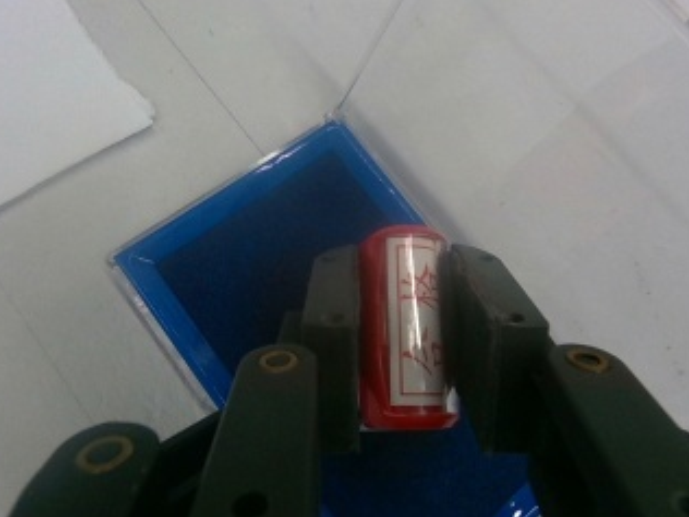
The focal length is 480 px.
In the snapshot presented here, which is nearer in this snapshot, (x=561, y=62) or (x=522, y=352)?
(x=522, y=352)

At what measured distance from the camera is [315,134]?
155 millimetres

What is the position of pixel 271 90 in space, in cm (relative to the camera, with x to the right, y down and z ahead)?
(-2.7, -6.2, 17.7)

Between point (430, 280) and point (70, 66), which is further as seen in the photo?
point (70, 66)

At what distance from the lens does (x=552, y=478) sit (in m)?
0.067

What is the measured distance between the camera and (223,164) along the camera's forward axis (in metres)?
0.167

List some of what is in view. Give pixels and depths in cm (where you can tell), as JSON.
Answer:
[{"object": "clear lid", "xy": [596, 162]}, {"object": "red stamp", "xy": [402, 326], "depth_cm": 8.9}]

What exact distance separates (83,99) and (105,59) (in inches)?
0.69

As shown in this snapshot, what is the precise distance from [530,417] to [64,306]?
13.9 cm

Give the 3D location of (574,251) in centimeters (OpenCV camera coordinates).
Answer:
(8.5, -0.2, 17.2)

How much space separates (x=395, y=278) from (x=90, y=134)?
0.421 feet

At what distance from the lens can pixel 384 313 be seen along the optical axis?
9.1 centimetres

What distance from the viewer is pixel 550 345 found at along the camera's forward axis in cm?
7.3

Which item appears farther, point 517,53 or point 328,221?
point 517,53

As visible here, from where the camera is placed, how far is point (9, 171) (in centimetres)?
15.8

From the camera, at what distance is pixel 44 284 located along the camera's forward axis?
0.492 feet

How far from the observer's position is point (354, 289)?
0.290ft

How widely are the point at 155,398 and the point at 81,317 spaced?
34 mm
